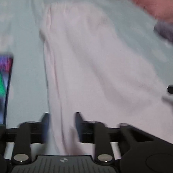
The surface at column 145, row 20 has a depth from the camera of 28 inches.
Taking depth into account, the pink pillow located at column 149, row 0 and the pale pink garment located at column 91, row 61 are 38 inches apart.
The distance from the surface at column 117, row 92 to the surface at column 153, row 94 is 4 inches.
